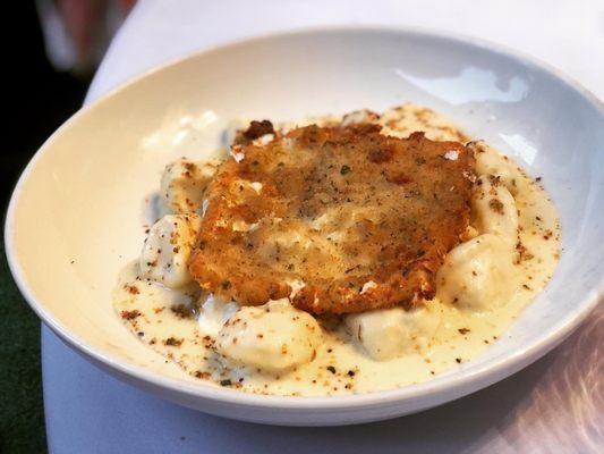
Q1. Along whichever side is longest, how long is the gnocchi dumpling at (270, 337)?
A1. around 1.4 inches

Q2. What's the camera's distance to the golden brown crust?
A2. around 17.1 inches

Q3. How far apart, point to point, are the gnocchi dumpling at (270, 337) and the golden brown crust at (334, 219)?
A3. around 2.9 inches

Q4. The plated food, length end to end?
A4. around 6.6 inches

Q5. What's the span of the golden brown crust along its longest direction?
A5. around 4.2 inches

